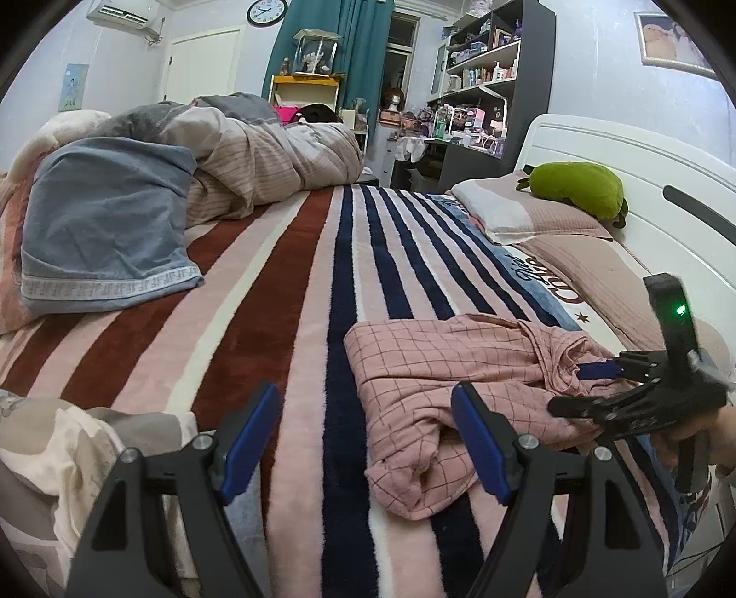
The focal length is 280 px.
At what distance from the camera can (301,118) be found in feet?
4.84

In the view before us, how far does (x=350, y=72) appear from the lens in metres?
1.94

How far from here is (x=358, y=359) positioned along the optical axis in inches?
9.10

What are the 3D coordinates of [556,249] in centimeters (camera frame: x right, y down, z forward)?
(49.1, -15.8, 59.4)

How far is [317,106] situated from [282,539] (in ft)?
6.79

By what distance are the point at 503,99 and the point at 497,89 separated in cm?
7.6

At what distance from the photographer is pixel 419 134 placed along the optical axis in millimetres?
2207

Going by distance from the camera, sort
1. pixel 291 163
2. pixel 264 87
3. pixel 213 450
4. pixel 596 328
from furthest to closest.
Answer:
pixel 264 87
pixel 291 163
pixel 596 328
pixel 213 450

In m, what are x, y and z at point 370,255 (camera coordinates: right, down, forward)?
(0.009, -0.098, 0.497)

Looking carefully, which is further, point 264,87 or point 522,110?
point 264,87

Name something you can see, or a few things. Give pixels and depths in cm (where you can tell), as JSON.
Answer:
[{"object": "white headboard", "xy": [644, 165]}, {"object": "pants", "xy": [442, 382], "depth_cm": 19.7}, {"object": "green plush toy", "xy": [575, 188], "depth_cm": 64.9}, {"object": "blue-grey folded cloth", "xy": [106, 234]}, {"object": "pillow", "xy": [520, 216], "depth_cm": 70.6}, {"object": "heaped beige quilt", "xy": [272, 152], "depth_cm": 56.7}]

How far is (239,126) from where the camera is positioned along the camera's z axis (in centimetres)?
48.0

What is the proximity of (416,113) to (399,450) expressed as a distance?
9.688 feet

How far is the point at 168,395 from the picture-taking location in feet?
0.60

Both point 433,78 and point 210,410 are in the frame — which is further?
point 433,78

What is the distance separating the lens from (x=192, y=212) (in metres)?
0.47

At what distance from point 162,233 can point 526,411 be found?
46.1cm

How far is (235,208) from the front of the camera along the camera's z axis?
1.755 ft
